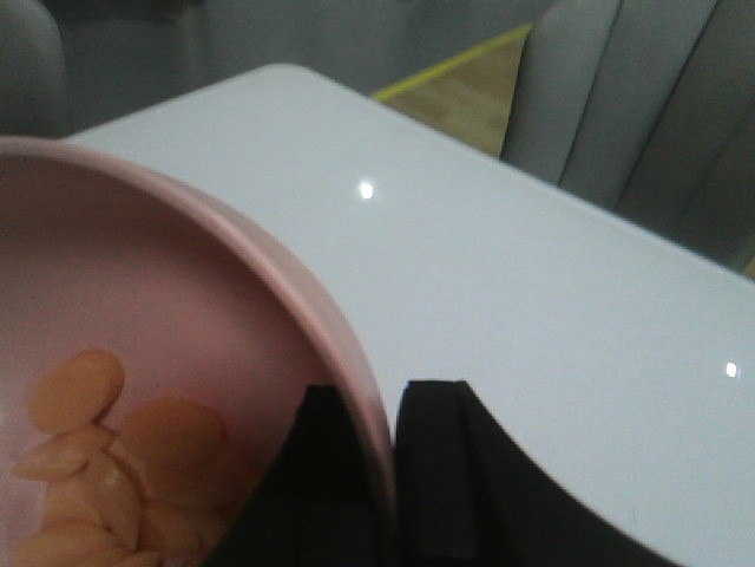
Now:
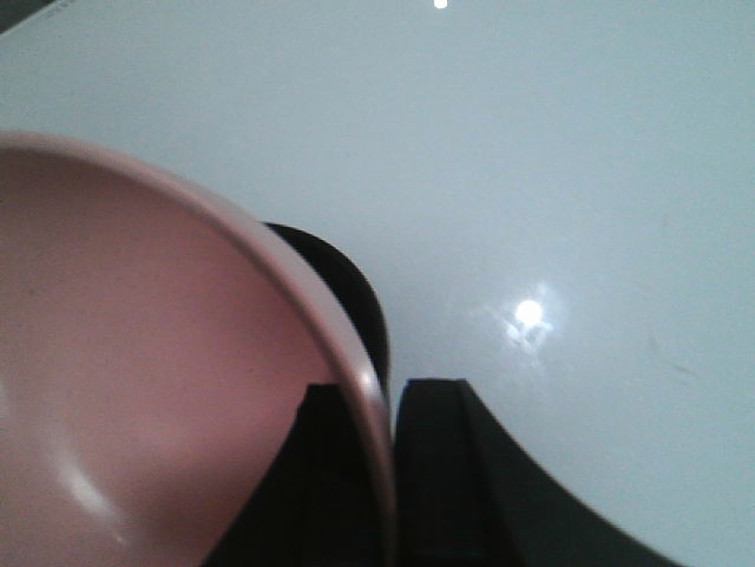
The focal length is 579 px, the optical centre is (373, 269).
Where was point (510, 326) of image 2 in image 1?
out of view
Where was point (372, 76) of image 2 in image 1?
[335, 300]
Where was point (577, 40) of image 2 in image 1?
[531, 294]
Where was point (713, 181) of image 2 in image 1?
[673, 462]
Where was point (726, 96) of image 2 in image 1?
[672, 371]
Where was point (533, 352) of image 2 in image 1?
out of view
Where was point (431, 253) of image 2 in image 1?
hidden
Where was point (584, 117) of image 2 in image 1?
[544, 375]
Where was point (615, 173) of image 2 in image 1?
[579, 441]
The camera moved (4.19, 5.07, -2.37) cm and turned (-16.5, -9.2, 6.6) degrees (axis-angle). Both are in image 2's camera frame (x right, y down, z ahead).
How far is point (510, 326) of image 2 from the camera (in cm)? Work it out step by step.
In image 1: out of view, so can't triangulate
Estimated depth ≈ 34.8 cm
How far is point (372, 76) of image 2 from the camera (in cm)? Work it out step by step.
In image 1: (335, 300)
Lens distortion: small
With the camera's turn undone = (335, 300) rotated by (16.5, 9.2, -6.6) degrees = (423, 129)
Parallax in y = 129 - 76 = 53 px
Pixels from centre = 129 - 269 = -140 px
Depth = (focal length * move down - pixels from centre * move ahead) / parallax = (579 * 5.07 - (-140) * (-2.37)) / 53 = (2935.53 - 331.8) / 53 = 2603.73 / 53 = 49.1 cm
